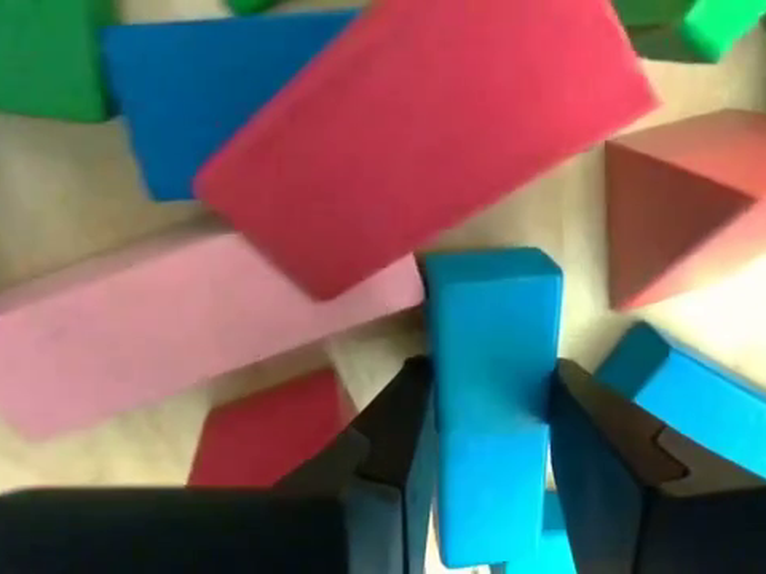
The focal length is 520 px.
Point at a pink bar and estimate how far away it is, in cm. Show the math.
Pixel: (169, 342)
Endpoints: (150, 238), (203, 382)
Size in pixels = sqrt((203 - 150)^2 + (382 - 238)^2) = 153 px
True size: about 2.7 cm
Depth = focal length * true size / size in pixels = 520 * 2.7 / 153 = 9.2 cm
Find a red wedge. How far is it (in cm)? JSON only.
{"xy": [726, 200], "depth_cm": 7.4}
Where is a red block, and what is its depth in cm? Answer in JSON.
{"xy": [423, 136], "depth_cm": 6.7}
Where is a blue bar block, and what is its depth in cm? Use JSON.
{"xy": [487, 381], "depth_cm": 9.8}
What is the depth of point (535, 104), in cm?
6.3
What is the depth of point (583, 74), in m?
0.060
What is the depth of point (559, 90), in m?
0.062
